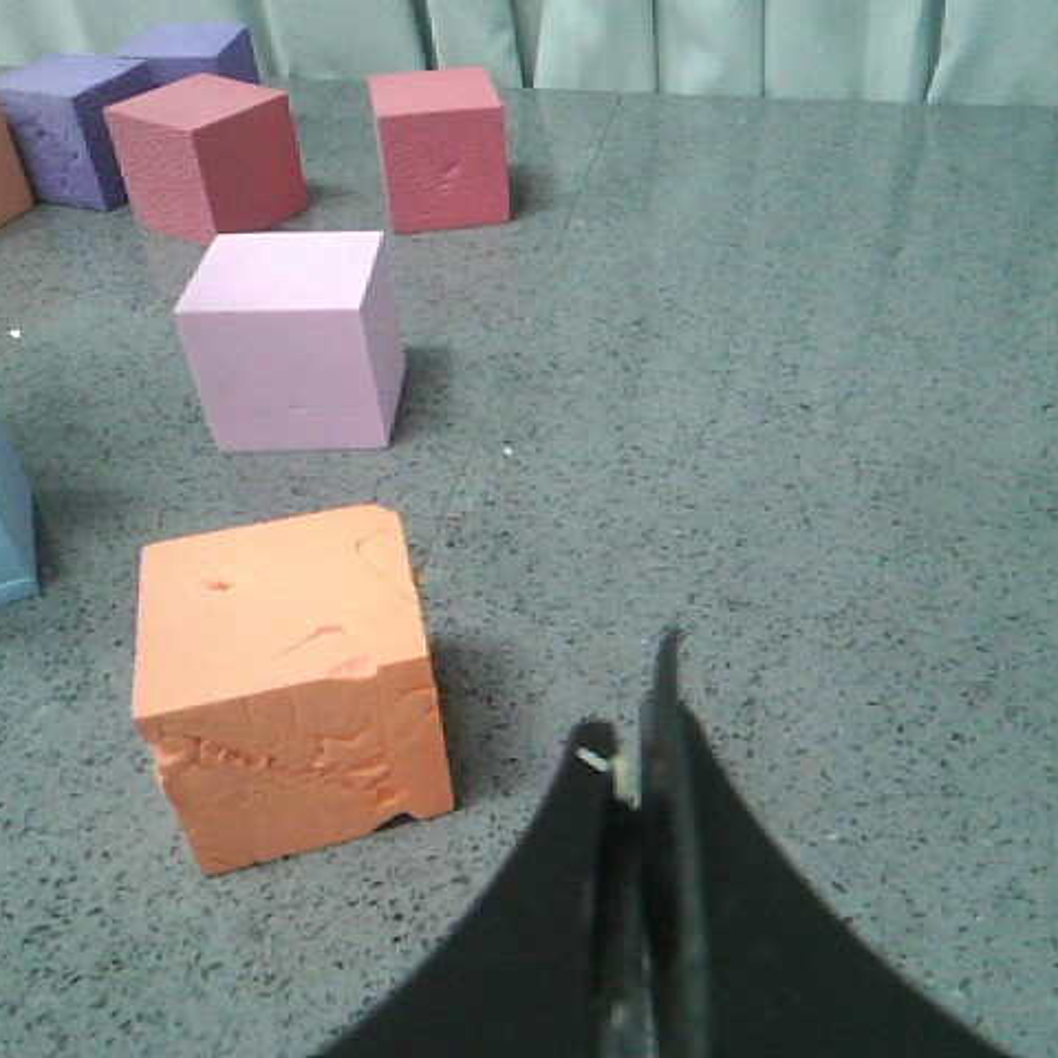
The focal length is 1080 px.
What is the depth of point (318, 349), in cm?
37.8
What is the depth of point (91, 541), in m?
0.368
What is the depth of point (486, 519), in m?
0.374
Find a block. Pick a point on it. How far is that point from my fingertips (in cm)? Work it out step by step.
Where the fingertips would meet: pixel (644, 801), depth ≈ 11.7 cm
Block: pixel (287, 717), depth ≈ 24.3 cm
Ahead = object depth − fingertip depth = 24.3 − 11.7 = 12.6 cm
Right of the fingertips ≈ -7.7 cm
Down from the fingertips ≈ 1.6 cm
Straight-line distance = √(ahead² + right² + down²) = √(12.6² + (-7.7)² + 1.6²) = 14.9 cm
